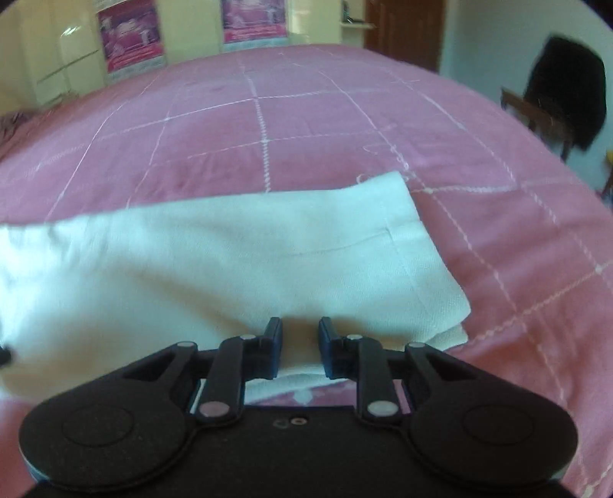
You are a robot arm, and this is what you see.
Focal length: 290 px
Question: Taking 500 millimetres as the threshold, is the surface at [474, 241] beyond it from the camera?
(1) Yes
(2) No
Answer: 2

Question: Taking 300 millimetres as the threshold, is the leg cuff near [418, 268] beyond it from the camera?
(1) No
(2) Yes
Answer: 1

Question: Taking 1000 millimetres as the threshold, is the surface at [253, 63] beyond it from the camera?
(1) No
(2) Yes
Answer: 1

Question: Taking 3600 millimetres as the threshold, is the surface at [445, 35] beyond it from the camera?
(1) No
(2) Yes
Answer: 1

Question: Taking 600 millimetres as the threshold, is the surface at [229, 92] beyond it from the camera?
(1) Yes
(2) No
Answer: 2

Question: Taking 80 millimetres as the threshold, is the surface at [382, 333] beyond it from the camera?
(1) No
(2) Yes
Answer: 2

